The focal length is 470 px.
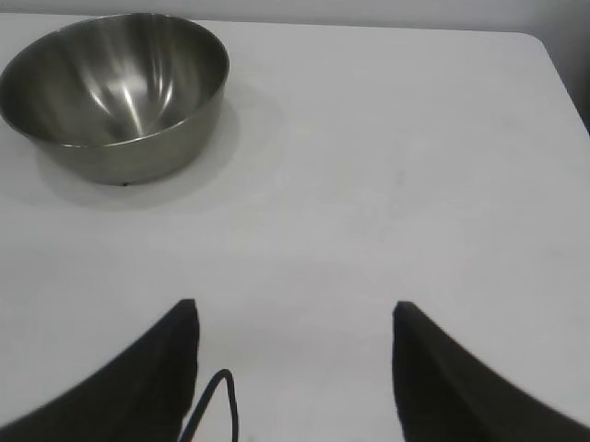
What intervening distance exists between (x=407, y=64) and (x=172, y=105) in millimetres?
294

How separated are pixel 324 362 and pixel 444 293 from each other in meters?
0.114

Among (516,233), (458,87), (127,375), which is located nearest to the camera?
(127,375)

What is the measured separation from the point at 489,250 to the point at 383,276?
0.098m

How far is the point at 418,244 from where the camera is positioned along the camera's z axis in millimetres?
416

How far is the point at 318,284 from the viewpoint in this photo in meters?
0.389

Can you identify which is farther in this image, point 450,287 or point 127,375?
point 450,287

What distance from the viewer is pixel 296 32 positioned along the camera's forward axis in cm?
65.4

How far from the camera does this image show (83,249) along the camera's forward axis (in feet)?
1.356

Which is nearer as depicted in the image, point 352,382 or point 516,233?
point 352,382

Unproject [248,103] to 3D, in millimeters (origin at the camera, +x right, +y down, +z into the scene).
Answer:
(-58, -125, 550)

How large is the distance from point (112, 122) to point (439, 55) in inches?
16.04

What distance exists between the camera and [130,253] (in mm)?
410

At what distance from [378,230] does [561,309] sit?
0.156 meters

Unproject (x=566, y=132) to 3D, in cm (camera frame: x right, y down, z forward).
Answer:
(28.8, -8.5, 51.2)

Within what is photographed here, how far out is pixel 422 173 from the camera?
47.3cm

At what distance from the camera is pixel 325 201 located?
1.475 ft

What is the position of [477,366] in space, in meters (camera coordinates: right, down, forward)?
(0.034, 0.029, 0.089)

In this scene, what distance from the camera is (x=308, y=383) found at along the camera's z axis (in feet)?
1.102

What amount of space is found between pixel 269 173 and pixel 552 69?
0.387 m

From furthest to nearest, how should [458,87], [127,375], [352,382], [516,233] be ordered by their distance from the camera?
[458,87] → [516,233] → [352,382] → [127,375]

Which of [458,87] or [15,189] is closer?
[15,189]

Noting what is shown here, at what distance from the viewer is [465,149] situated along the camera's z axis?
49.5cm
